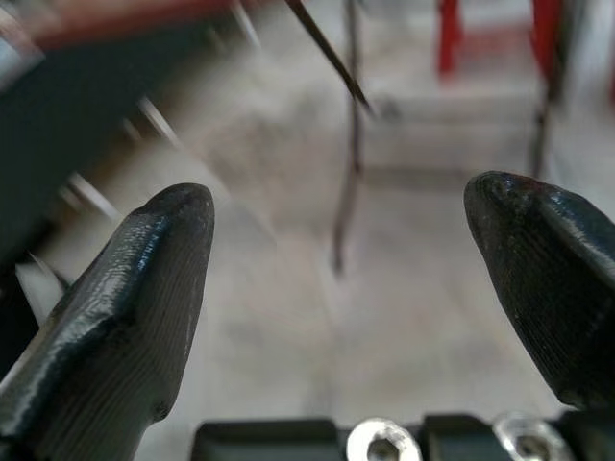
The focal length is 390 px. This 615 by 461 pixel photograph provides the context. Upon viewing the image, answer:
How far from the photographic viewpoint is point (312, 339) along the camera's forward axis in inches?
36.41

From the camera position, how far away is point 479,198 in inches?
3.62

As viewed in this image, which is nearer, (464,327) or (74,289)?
(74,289)

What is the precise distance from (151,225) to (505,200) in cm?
6.9

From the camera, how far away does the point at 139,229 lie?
0.067 meters

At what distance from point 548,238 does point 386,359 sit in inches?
33.52

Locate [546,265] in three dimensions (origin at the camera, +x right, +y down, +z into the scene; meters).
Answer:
(0.042, 0.008, 0.068)

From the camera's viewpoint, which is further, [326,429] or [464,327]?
[464,327]

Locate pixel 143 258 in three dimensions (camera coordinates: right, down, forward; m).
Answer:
(-0.026, 0.006, 0.062)

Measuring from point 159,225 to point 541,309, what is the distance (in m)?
0.070

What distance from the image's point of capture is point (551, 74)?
2.853 ft

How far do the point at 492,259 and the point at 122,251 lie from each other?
0.246 ft

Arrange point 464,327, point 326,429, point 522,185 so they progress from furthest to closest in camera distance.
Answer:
point 464,327 → point 522,185 → point 326,429

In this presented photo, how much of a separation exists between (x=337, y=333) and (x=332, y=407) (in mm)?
162

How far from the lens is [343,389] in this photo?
84.0 cm

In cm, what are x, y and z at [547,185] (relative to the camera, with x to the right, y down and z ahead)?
(4.8, -0.7, 7.6)

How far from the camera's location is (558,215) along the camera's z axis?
0.067 meters

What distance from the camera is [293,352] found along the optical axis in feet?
3.013

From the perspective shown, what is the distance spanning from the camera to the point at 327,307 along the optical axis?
37.89 inches

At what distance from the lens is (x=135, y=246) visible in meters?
0.064

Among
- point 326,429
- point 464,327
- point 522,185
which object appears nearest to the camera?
point 326,429
